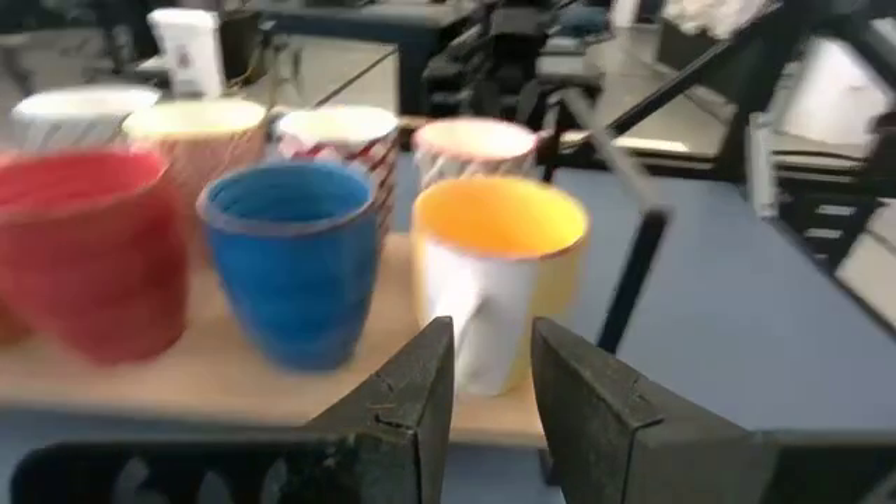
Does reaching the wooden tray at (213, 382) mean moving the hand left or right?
left

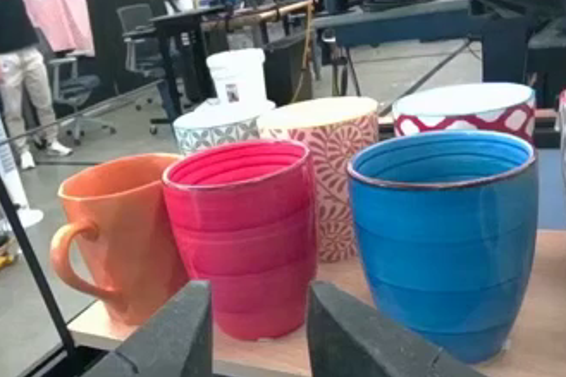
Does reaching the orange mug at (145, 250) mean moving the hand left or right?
left

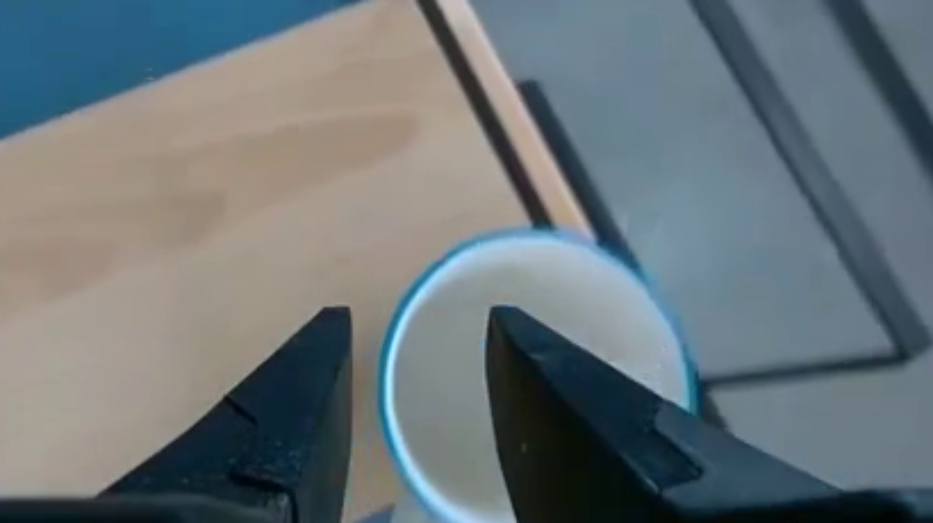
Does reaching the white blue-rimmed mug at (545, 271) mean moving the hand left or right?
right

